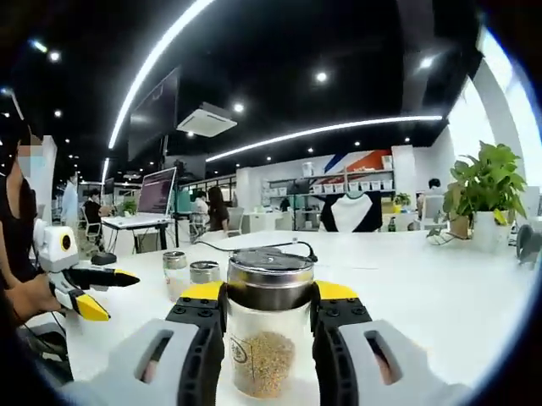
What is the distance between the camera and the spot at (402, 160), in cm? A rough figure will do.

385 centimeters.

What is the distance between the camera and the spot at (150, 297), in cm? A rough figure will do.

25 centimeters.

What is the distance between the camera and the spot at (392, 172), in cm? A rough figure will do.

402 centimeters.

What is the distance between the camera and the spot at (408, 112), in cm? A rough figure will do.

277 centimeters.

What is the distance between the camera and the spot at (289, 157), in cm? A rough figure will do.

593 centimeters.

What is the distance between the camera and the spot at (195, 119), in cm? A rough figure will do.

281 centimeters.

